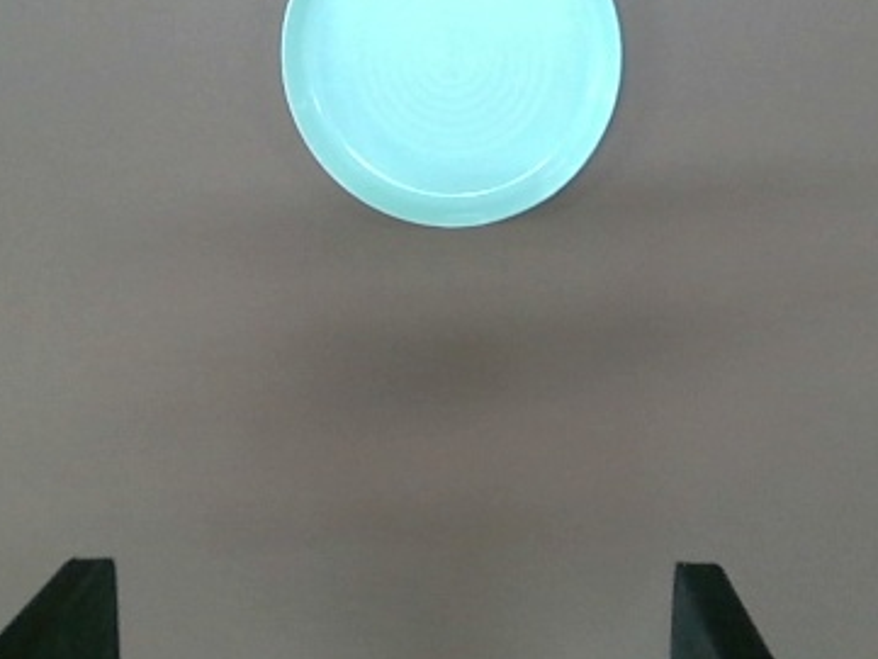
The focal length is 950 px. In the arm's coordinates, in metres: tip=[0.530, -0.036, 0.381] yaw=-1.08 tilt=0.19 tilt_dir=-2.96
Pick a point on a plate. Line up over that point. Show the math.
Plate: pixel (453, 44)
Where the gripper would land: (478, 156)
Error right in the picture ≈ -0.012 m
Error up in the picture ≈ 0.062 m
Picture right, in the arm's axes = (cos(yaw), sin(yaw)) = (cos(-1.08), sin(-1.08)) = (0.471, -0.882)
Picture up, in the arm's axes = (-sin(yaw), cos(yaw)) = (0.882, 0.471)
Move = error right · picture right + error up · picture up = -0.012 · (0.471, -0.882) + 0.062 · (0.882, 0.471) = (0.049, 0.040) m
New position = tip + move = (0.530, -0.036) + (0.049, 0.040) = (0.579, 0.004) m
Length of the move = √(0.049² + 0.040²) = 0.063 m
Lined up before the move (within 0.02 m)? 0.063 ≥ 0.02, so no
